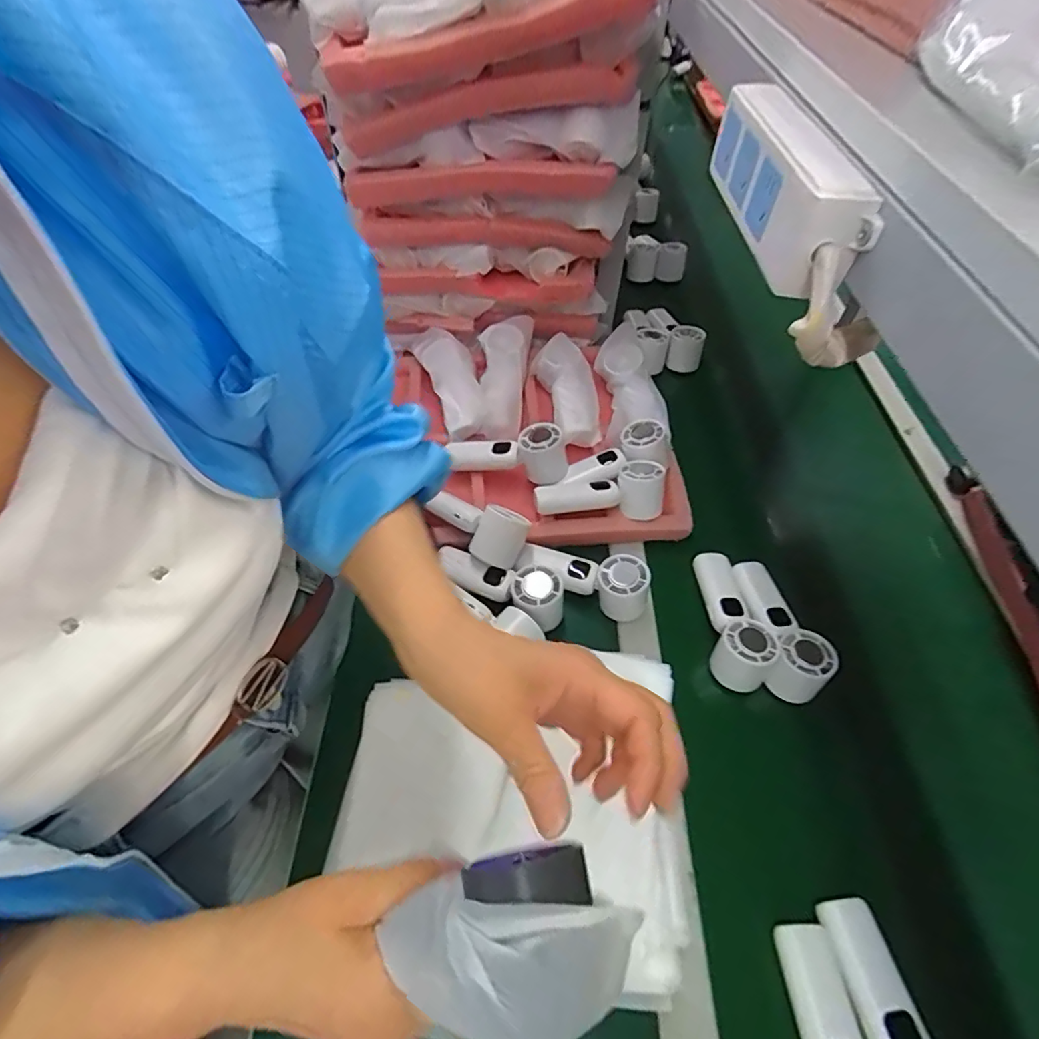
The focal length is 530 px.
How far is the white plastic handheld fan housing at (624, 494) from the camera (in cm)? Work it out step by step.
Endpoints: (535, 489), (664, 497)
True size ≈ 15.7 cm
Size in pixels = √((664 - 535)² + (497 - 489)²) = 129 px
Distance = focal length × true size / size in pixels = 530 × 15.7 / 129 = 64.5 cm
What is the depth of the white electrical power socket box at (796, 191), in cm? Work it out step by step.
Endpoints: (735, 85), (863, 252)
True size ≈ 11.9 cm
Size in pixels = √((863 - 735)² + (252 - 85)²) = 210 px
Distance = focal length × true size / size in pixels = 530 × 11.9 / 210 = 30.0 cm
